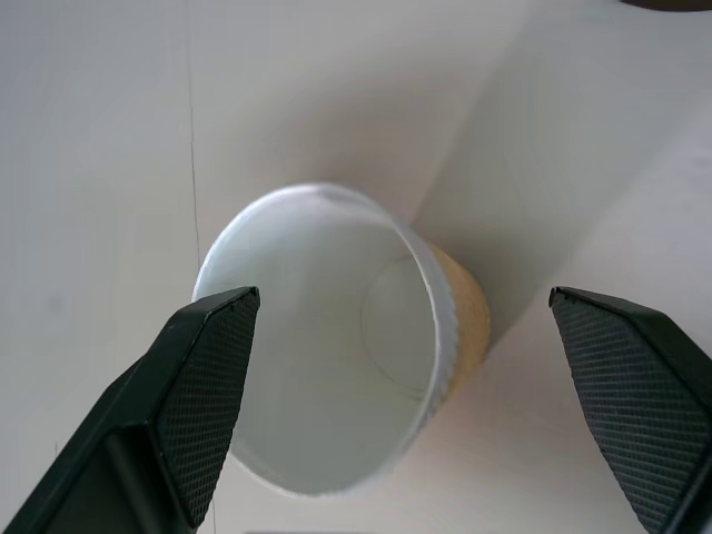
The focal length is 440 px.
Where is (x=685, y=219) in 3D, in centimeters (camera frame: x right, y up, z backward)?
(10.3, 1.5, -13.5)

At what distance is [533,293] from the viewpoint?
0.153 metres

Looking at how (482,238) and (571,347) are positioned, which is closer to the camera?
(571,347)

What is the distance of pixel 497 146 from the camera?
16.2 centimetres

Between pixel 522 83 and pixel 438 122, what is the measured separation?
0.033m

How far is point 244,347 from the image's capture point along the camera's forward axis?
0.093 meters

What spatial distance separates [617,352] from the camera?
0.255 feet

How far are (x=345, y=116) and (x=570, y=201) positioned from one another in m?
0.101

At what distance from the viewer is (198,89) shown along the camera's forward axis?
24.4 cm

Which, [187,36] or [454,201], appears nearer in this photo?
[454,201]

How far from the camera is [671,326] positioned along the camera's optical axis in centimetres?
7.3

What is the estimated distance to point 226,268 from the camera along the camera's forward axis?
0.123 metres

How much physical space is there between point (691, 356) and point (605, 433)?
0.076 ft

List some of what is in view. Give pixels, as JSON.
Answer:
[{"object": "loose cup", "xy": [333, 335]}]

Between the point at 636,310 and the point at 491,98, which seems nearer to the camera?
the point at 636,310

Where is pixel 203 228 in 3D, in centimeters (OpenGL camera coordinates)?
(-8.4, 2.2, -24.0)

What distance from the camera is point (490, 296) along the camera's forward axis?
16.1 centimetres
